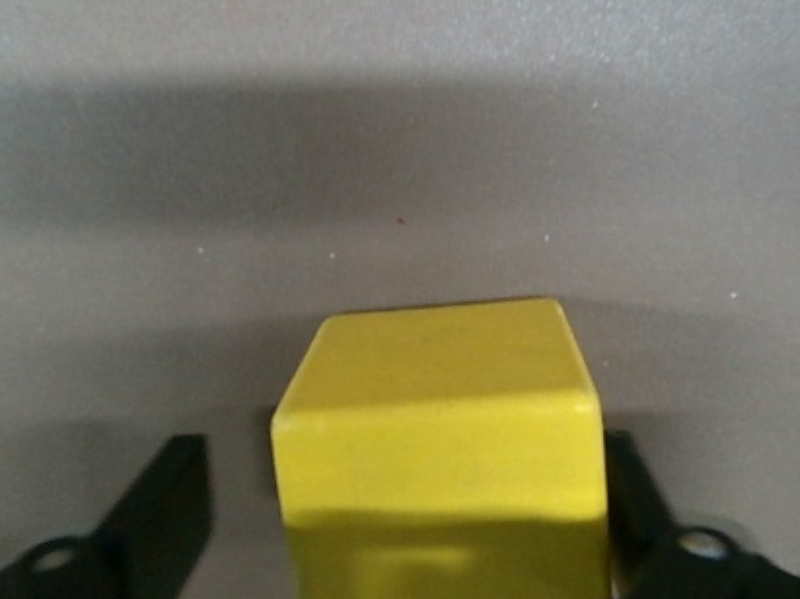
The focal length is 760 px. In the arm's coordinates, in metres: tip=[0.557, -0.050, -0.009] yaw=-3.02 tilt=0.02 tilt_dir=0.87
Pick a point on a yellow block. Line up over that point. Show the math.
Yellow block: at (436, 430)
Spot straight below the gripper: (402, 463)
Offset right in the picture ≈ 0.010 m
Offset up in the picture ≈ 0.030 m
Picture right, in the arm's axes = (cos(yaw), sin(yaw)) = (cos(-3.02), sin(-3.02)) = (-0.993, -0.121)
Picture up, in the arm's axes = (-sin(yaw), cos(yaw)) = (0.121, -0.993)
Move = offset right × picture right + offset up × picture up = 0.010 × (-0.993, -0.121) + 0.030 × (0.121, -0.993) = (-0.006, -0.031) m
New position = tip + move = (0.557, -0.050) + (-0.006, -0.031) = (0.551, -0.081) m
Distance to move = √((-0.006)² + (-0.031)²) = 0.032 m
Lined up before the move (within 0.02 m)? 0.032 ≥ 0.02, so no
